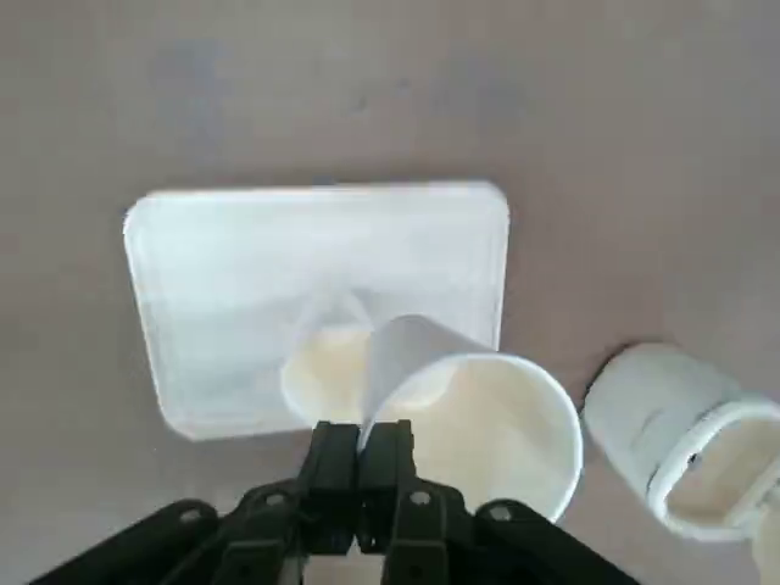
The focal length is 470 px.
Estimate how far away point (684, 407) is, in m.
0.380
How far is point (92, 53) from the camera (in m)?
0.316
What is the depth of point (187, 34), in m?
0.322
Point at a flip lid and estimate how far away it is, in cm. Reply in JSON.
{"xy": [683, 439], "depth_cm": 36.7}
